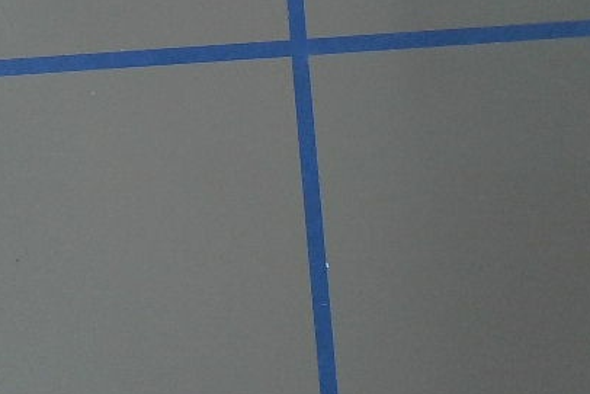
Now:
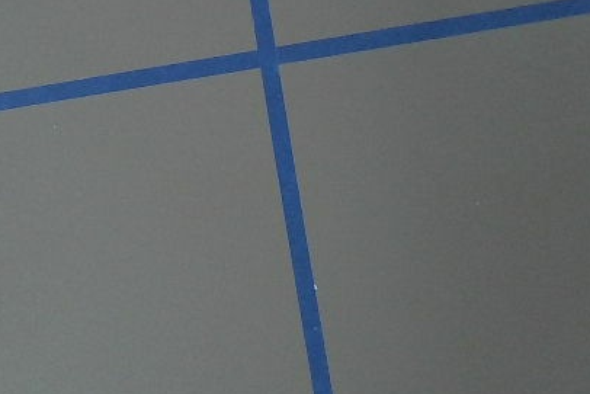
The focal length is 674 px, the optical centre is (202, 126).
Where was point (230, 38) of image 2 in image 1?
[265, 27]
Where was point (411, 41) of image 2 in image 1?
[431, 45]
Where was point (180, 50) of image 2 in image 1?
[219, 33]
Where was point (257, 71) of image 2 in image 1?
[288, 60]
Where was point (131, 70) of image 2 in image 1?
[171, 47]
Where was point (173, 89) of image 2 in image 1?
[209, 69]
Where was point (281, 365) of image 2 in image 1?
[288, 336]
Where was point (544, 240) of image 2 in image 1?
[538, 237]
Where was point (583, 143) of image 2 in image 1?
[578, 151]
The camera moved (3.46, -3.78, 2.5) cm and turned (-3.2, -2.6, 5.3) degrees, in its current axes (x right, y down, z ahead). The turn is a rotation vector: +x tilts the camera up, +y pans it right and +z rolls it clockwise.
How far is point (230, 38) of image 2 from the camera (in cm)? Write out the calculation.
Same point in image 1: (265, 27)
Lens distortion: small
Corrected for the turn = (265, 27) rotated by (3.2, 2.6, -5.3) degrees = (285, -19)
Parallax in y = -19 - 38 = -57 px
Pixels from centre = -19 - 126 = -145 px
Depth = (focal length * move down - pixels from centre * move ahead) / parallax = (674 * (-3.78) - (-145) * 2.5) / (-57) = (-2547.72 - (-362.5)) / (-57) = -2185.22 / (-57) = 38.3 cm
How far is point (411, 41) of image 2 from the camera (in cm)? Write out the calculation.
Same point in image 1: (431, 45)
Lens distortion: small
Corrected for the turn = (431, 45) rotated by (3.2, 2.6, -5.3) degrees = (457, -18)
Parallax in y = -18 - 41 = -59 px
Pixels from centre = -18 - 126 = -144 px
Depth = (focal length * move down - pixels from centre * move ahead) / parallax = (674 * (-3.78) - (-144) * 2.5) / (-59) = (-2547.72 - (-360)) / (-59) = -2187.72 / (-59) = 37.1 cm
